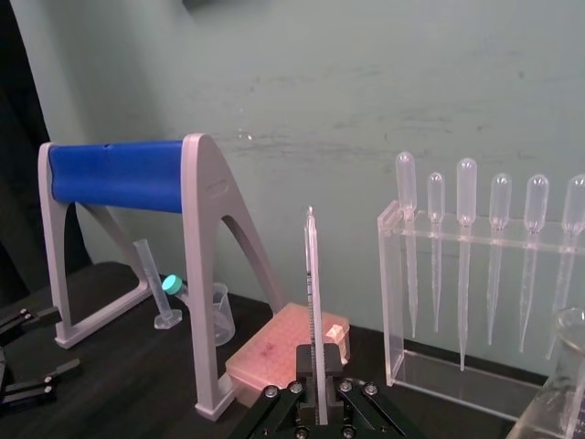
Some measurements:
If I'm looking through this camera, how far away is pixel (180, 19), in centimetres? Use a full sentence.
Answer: In camera coordinates, pixel (180, 19) has a depth of 74.0 centimetres.
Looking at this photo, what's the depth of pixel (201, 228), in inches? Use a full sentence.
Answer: Seen from the camera, pixel (201, 228) lies at a depth of 12.9 inches.
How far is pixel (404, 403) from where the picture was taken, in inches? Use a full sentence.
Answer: From the lens, pixel (404, 403) is about 13.9 inches away.
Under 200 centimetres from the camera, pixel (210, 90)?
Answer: yep
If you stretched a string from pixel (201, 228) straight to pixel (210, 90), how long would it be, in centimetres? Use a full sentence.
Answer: The vector from pixel (201, 228) to pixel (210, 90) has a length of 54.5 centimetres.
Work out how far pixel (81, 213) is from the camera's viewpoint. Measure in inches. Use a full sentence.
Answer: The camera sees pixel (81, 213) at a depth of 47.7 inches.
